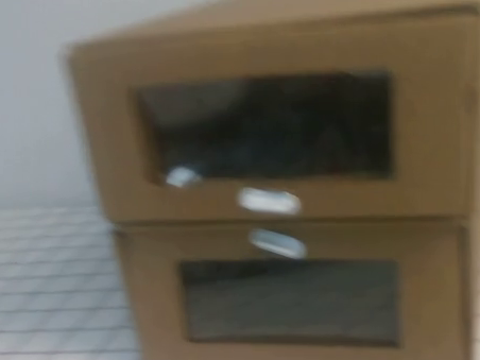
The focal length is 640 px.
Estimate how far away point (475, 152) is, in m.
0.414
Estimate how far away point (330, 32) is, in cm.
39.3
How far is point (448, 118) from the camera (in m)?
0.401
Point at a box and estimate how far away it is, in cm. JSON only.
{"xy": [372, 300], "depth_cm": 49.1}
